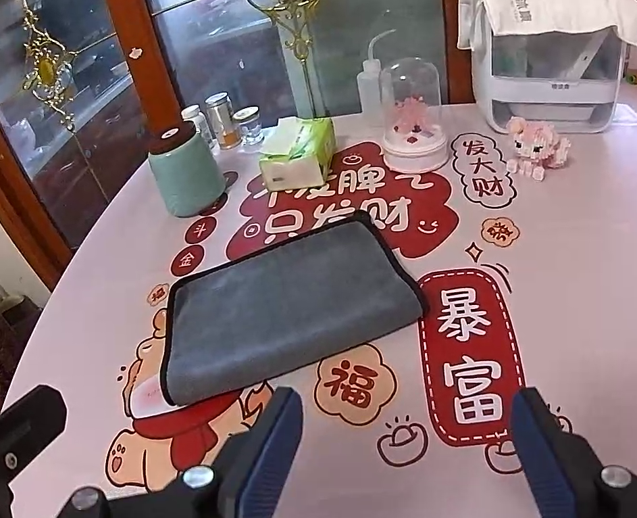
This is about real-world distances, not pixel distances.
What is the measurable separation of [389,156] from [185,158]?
0.326 m

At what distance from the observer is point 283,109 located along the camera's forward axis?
35.35 inches

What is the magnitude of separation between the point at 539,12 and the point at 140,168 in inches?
35.00

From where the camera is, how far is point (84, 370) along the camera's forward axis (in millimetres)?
500

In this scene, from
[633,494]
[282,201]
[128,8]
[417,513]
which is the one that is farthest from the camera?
[128,8]

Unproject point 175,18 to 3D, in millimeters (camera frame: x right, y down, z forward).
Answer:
(-340, -519, 759)

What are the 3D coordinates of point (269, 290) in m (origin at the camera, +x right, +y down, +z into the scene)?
(-0.061, 0.037, 0.501)

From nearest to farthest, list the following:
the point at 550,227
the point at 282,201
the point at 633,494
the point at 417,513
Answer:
the point at 633,494 → the point at 417,513 → the point at 550,227 → the point at 282,201

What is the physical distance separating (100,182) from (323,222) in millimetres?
885

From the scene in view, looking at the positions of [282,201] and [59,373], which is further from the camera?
[282,201]

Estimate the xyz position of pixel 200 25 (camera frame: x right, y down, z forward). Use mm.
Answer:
(-279, -499, 769)

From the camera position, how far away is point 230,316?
1.593ft

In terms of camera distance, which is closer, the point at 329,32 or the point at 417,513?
the point at 417,513

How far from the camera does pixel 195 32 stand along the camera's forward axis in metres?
0.781

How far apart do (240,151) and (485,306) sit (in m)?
0.607

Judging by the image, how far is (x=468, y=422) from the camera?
33.2cm

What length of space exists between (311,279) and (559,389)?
30.3cm

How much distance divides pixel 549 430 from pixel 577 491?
0.86 inches

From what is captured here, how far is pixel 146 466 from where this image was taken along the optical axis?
0.377 metres

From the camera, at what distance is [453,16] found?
693 millimetres

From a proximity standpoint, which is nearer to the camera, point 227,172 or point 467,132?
point 467,132

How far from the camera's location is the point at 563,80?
1.813 ft

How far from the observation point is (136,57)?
31.50 inches
